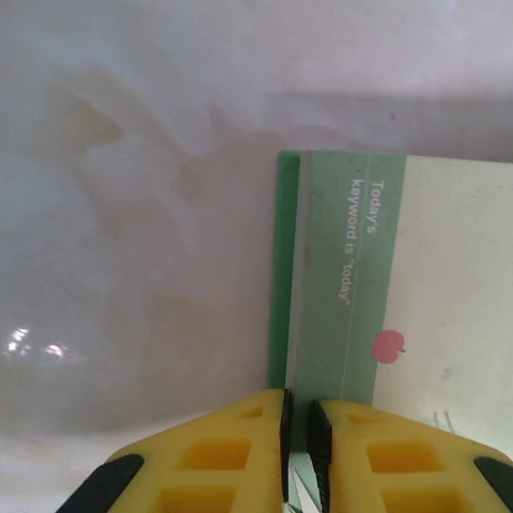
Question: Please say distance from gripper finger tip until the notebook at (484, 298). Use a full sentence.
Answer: The separation between the fingertips and the notebook at (484, 298) measures 0.045m.

